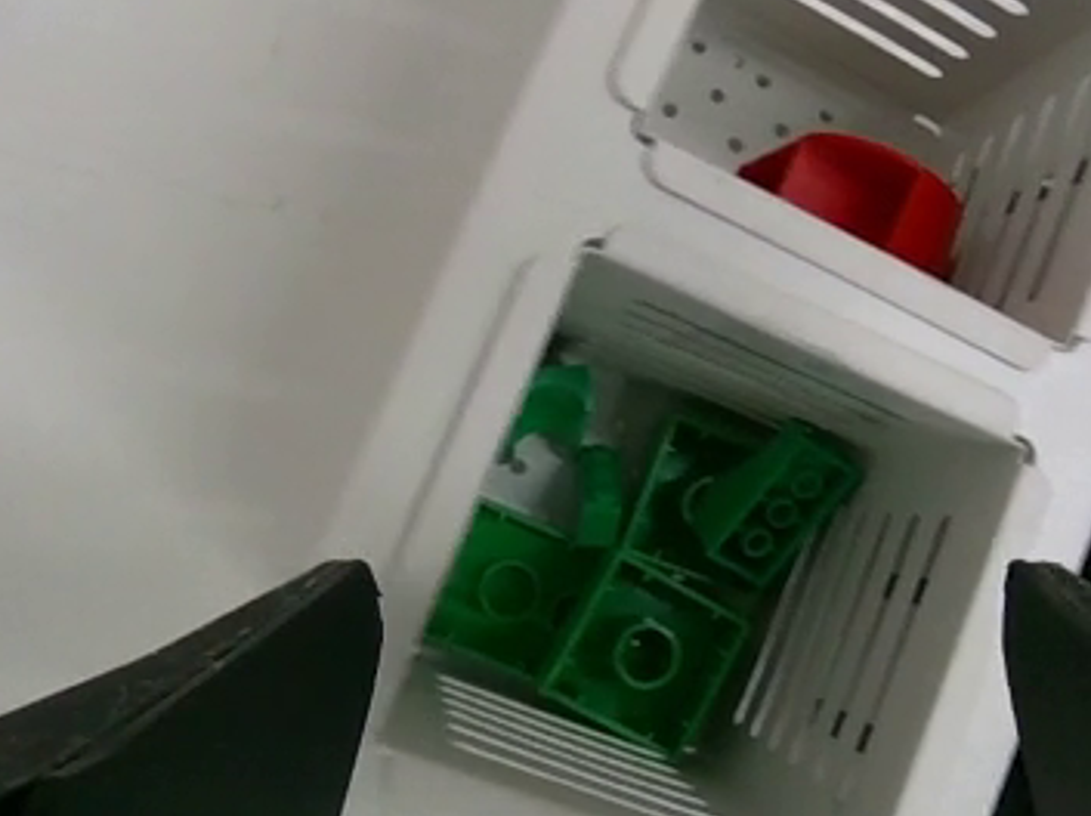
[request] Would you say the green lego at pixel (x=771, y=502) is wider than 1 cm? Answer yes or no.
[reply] Yes
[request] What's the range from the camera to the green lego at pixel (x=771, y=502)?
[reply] 24.2 cm.
